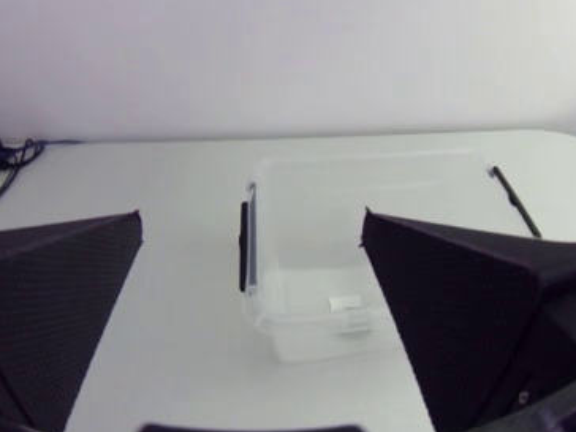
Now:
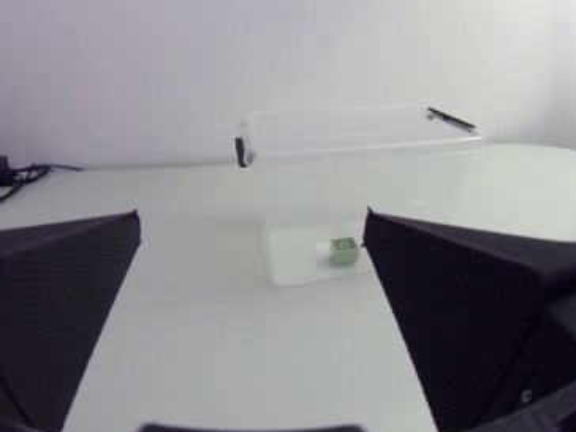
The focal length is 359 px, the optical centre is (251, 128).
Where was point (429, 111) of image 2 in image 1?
[493, 171]
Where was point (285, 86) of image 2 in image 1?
[316, 57]
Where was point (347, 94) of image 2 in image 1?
[391, 68]
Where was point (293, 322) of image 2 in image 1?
[288, 410]
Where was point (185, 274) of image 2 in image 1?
[185, 333]
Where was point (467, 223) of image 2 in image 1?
hidden
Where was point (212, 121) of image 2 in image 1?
[225, 94]
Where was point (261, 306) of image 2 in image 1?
[260, 386]
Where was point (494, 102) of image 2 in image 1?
[554, 86]
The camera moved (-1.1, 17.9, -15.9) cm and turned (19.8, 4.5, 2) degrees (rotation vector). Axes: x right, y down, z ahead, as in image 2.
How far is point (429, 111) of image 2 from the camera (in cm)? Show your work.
Same point in image 1: (493, 171)
Lens distortion: too large to triangulate
Estimated depth ≈ 48.3 cm
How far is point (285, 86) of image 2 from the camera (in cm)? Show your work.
Same point in image 1: (316, 57)
Lens distortion: small
With the camera's turn undone = (316, 57) rotated by (-19.8, -4.5, -2) degrees = (286, 181)
Shift in y = 181 - 86 = 95 px
Pixels from centre = 181 - 128 = 53 px
Depth = (focal length * move down - pixels from centre * move ahead) / shift = (359 * 17.9 - 53 * (-15.9)) / 95 = (6426.1 - (-842.7)) / 95 = 7268.8 / 95 = 76.5 cm
